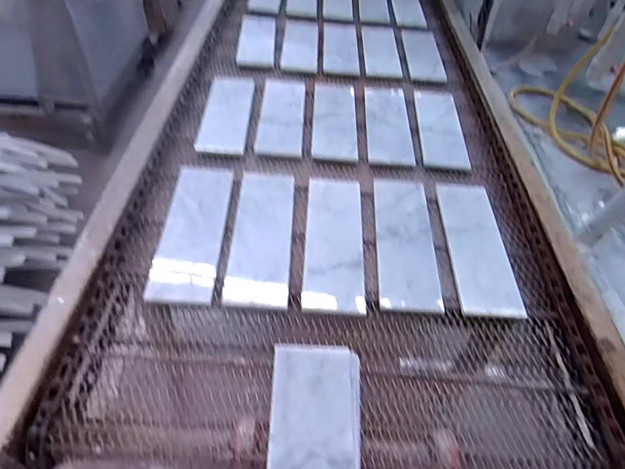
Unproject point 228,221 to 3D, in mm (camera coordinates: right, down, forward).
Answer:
(-161, -25, 842)

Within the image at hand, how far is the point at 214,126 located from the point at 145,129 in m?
0.158

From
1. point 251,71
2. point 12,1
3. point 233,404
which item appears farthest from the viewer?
point 12,1

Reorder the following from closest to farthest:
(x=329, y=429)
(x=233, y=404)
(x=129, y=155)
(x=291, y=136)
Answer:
(x=329, y=429) → (x=233, y=404) → (x=129, y=155) → (x=291, y=136)

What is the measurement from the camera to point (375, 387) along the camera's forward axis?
0.647m

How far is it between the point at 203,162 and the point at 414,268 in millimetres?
505

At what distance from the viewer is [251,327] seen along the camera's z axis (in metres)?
0.695

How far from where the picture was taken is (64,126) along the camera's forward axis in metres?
2.158

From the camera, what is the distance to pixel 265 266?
30.24 inches

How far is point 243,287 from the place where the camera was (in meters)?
0.738

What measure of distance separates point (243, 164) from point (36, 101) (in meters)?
1.701

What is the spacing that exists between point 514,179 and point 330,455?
0.806 meters

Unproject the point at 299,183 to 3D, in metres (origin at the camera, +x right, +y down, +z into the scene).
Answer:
(-0.029, -0.109, 0.950)

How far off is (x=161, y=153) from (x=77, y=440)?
60.0 cm

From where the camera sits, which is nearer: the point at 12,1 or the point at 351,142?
the point at 351,142

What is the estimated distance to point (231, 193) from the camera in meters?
0.891

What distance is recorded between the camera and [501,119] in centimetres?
130.2

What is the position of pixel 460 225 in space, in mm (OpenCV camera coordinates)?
(306, -19, 906)

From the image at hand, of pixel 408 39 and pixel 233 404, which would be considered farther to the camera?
pixel 408 39

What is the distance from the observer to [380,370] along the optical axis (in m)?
0.664

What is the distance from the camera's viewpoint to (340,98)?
3.993 feet

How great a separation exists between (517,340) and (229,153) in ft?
2.262
